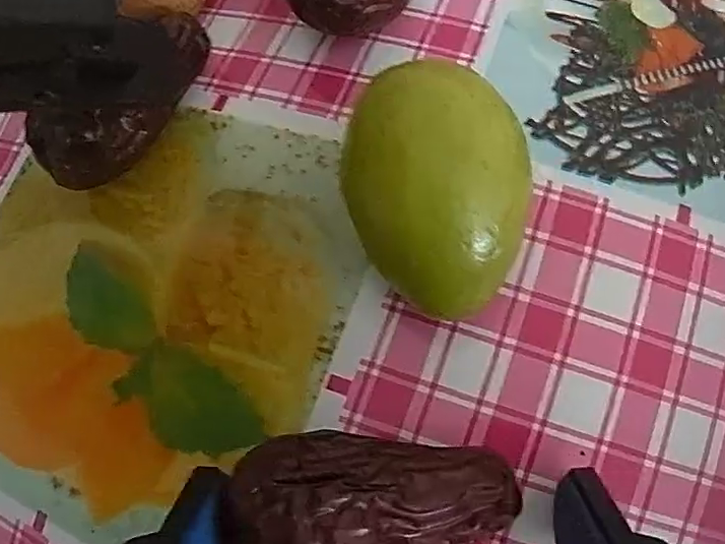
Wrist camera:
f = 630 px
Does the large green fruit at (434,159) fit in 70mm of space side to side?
yes
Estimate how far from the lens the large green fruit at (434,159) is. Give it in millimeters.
114mm
